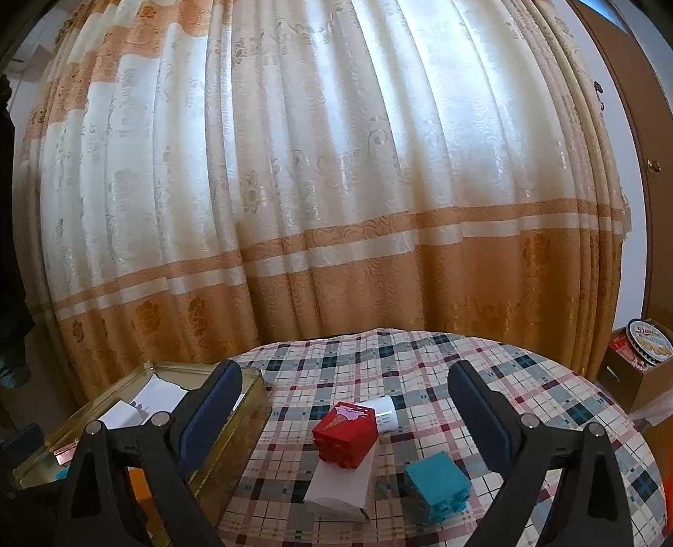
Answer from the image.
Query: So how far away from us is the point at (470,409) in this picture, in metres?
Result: 0.08 m or so.
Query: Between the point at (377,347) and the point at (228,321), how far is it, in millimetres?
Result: My estimate is 344 mm.
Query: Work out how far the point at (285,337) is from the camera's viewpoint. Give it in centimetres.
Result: The depth is 52 cm.
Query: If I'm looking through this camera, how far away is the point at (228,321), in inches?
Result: Looks like 22 in.
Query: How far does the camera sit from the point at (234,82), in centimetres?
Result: It's roughly 44 cm from the lens.
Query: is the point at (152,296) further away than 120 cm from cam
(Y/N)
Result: N
